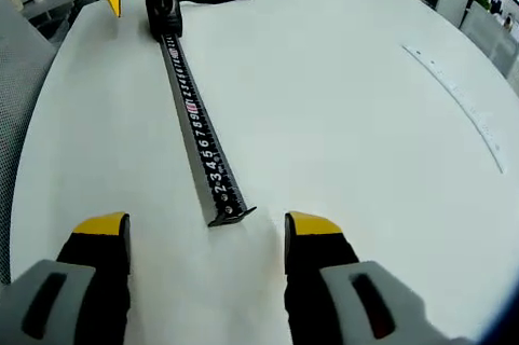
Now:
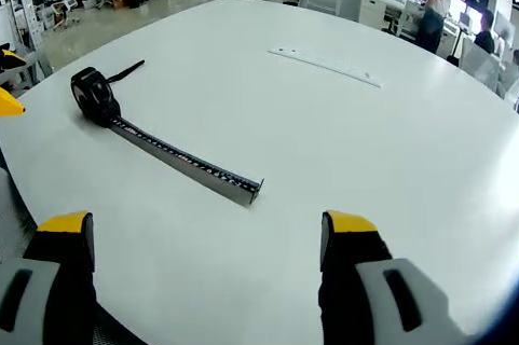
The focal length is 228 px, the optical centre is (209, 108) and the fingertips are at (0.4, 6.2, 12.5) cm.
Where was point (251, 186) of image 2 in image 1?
[234, 203]
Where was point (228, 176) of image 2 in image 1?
[219, 167]
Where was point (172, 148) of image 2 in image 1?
[194, 91]
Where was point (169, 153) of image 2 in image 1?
[184, 95]
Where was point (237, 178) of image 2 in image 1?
[228, 178]
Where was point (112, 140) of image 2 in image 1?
[154, 56]
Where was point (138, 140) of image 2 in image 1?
[170, 65]
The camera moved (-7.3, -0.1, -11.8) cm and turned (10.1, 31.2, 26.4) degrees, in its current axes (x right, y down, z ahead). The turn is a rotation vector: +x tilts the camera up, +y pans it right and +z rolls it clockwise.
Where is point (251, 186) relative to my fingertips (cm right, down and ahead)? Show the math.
Same point in image 1: (234, 203)
Lens distortion: small
With the camera's turn undone = (234, 203) rotated by (-10.1, -31.2, -26.4) degrees = (162, 265)
Disparity in x = 162 - 251 = -89 px
Pixels from centre = 162 - 209 = -47 px
Depth = (focal length · move right - pixels from centre · move ahead) / disparity = (228 · (-7.3) - (-47) · (-11.8)) / (-89) = (-1664.4 - 554.6) / (-89) = -2219 / (-89) = 24.9 cm
Right of the camera ≈ 4.9 cm
Down from the camera ≈ 9.0 cm
Offset = (right, down, depth) - fingertips = (4.9, 9.0, 24.9) - (0.4, 6.2, 12.5) = (4.5, 2.8, 12.4) cm
Between the fingers? no
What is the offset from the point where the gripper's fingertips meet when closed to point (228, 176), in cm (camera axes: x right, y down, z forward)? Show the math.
Same point in image 1: (219, 167)
Lens distortion: small
With the camera's turn undone = (219, 167) rotated by (-10.1, -31.2, -26.4) degrees = (128, 239)
Disparity in x = 128 - 228 = -100 px
Pixels from centre = 128 - 209 = -81 px
Depth = (focal length · move right - pixels from centre · move ahead) / disparity = (228 · (-7.3) - (-81) · (-11.8)) / (-100) = (-1664.4 - 955.8) / (-100) = -2620.2 / (-100) = 26.2 cm
Right of the camera ≈ 2.3 cm
Down from the camera ≈ 8.1 cm
Offset = (right, down, depth) - fingertips = (2.3, 8.1, 26.2) - (0.4, 6.2, 12.5) = (1.9, 1.9, 13.7) cm
Between the fingers? no
